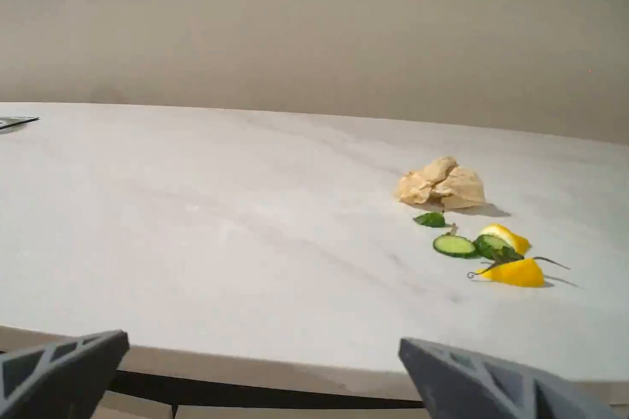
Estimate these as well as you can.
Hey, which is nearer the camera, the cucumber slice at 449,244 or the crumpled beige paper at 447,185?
The cucumber slice
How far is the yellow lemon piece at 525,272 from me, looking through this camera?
Approximately 22.3 cm
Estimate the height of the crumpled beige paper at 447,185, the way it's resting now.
Approximately 3.4 cm
